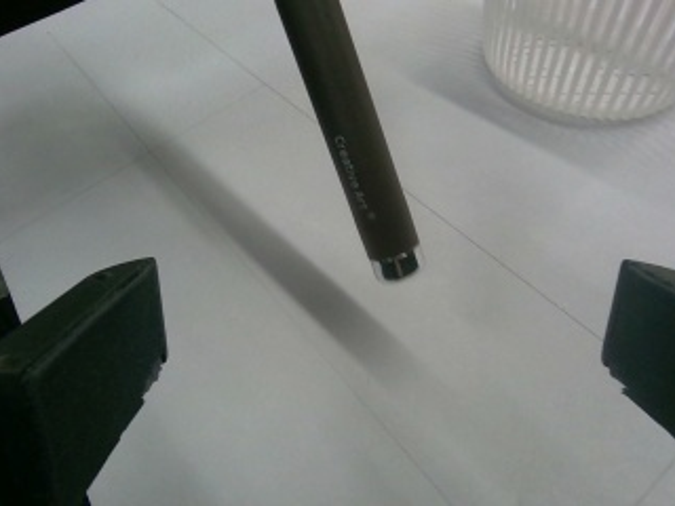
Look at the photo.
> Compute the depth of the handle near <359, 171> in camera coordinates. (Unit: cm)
14.4
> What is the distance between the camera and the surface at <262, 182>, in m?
0.270
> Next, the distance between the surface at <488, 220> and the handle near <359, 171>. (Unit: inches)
4.5
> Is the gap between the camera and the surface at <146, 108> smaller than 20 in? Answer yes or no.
yes
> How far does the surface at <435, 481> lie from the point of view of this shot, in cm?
17.1
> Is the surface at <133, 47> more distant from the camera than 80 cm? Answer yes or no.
no
